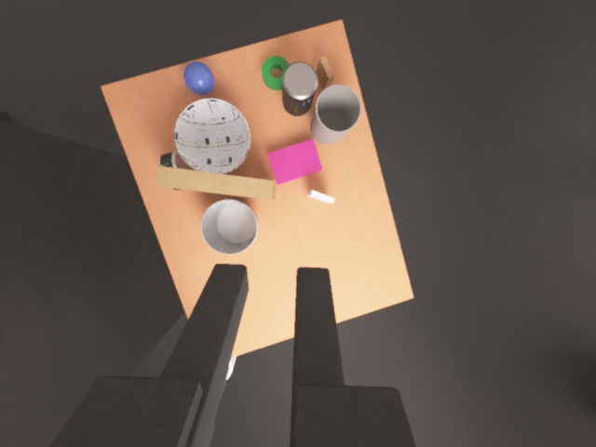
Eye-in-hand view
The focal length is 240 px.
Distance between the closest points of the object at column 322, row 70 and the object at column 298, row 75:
0.035 metres
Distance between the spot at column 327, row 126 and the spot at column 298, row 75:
0.150 metres
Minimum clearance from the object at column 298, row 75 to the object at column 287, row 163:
0.066 metres
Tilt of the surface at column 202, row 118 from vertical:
38°
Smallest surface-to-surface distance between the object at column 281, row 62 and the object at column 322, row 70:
0.063 metres
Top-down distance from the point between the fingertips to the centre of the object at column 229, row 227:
0.113 metres
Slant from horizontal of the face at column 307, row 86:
1°
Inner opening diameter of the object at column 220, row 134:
0.159 metres
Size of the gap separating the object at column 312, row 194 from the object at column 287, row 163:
0.039 metres
